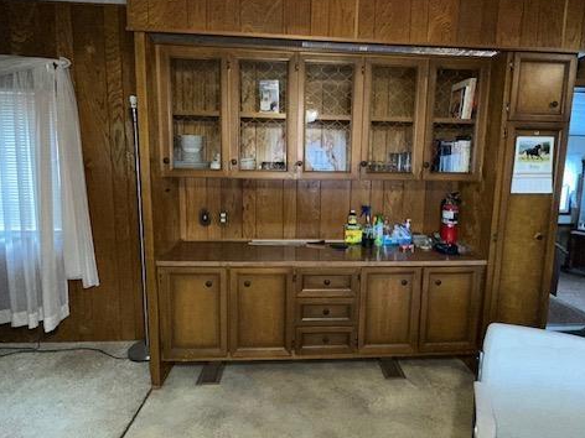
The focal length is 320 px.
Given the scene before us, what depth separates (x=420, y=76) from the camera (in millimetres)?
2059

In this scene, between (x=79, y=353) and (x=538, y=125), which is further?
(x=79, y=353)

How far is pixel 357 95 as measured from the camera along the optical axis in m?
2.08

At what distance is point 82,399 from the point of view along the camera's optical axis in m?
2.11

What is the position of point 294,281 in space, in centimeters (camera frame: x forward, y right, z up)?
(212, 2, -40)

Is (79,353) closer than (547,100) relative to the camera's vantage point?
No

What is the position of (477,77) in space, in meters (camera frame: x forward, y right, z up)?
(2.07, 1.28, 0.98)

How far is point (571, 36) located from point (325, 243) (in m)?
2.09

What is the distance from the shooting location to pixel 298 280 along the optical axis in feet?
6.96

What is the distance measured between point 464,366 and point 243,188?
2.09 metres

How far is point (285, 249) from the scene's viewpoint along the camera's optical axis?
2.36 meters

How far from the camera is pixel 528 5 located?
71.2 inches

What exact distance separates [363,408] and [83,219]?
2.32m

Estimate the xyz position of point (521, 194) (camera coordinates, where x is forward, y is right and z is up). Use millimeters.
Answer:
(2017, 1516, 165)

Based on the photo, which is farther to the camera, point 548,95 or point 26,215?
point 26,215

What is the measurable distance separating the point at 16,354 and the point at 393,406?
2699mm

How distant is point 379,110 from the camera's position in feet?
7.29

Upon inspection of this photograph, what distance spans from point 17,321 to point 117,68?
77.4 inches

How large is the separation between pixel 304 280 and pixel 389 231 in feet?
2.80

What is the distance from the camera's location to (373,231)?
2470 mm

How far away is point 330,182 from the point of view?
8.20ft
